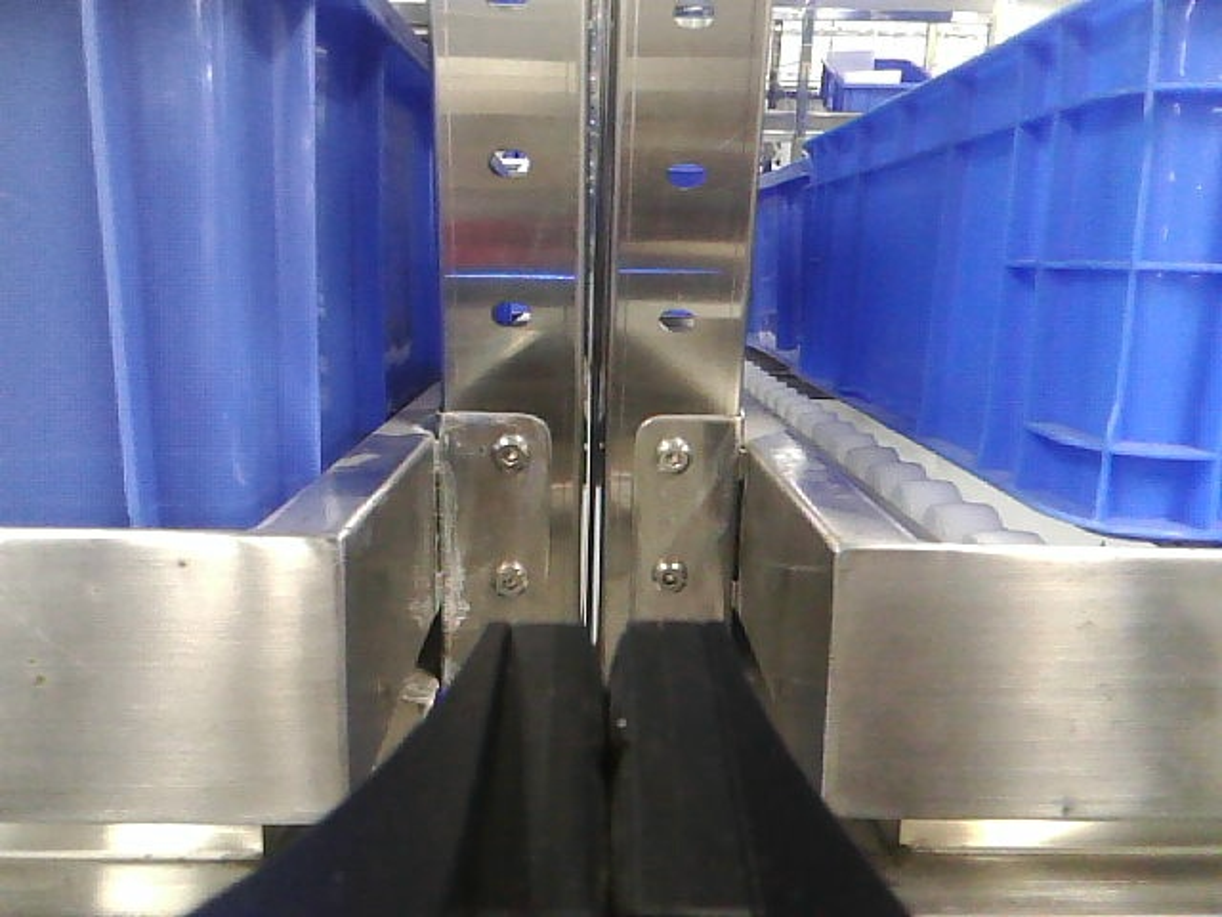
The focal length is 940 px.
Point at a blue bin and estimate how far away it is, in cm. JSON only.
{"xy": [1016, 285], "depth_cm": 32.6}
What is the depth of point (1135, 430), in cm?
27.6
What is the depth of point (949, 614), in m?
0.218
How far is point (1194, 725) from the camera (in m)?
0.215
